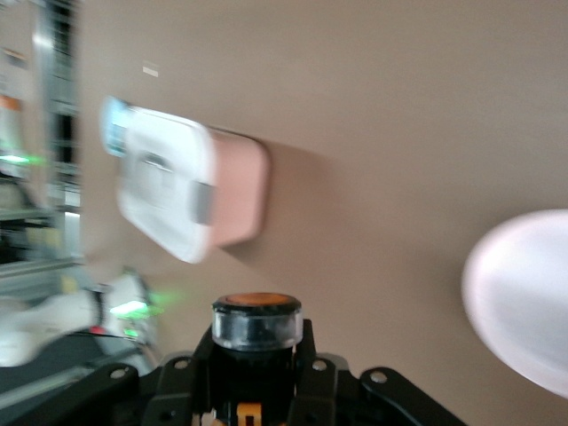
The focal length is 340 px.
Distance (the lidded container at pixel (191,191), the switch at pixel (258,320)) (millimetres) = 446
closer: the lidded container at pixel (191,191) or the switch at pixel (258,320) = switch
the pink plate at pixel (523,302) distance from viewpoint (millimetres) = 364
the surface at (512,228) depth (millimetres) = 366
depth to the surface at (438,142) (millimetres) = 415
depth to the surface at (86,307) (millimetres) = 1016
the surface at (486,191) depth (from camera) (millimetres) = 384
